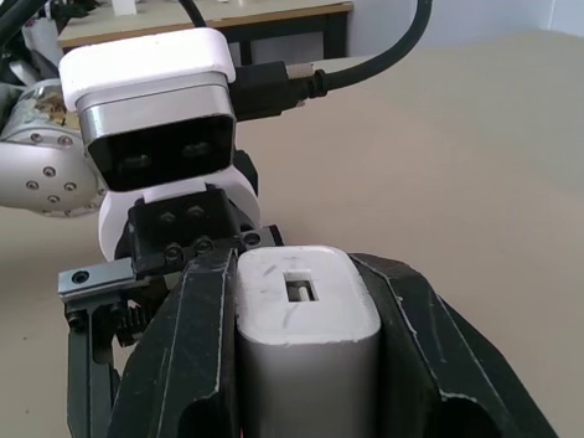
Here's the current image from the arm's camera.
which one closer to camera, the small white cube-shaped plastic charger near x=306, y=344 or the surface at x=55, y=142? The small white cube-shaped plastic charger near x=306, y=344
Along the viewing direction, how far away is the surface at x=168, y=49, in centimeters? 13.3 centimeters
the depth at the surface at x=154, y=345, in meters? 0.063 meters
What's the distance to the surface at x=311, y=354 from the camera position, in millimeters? 71 millimeters
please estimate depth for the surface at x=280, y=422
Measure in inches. 2.9 inches
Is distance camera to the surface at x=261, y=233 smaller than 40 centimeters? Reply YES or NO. YES
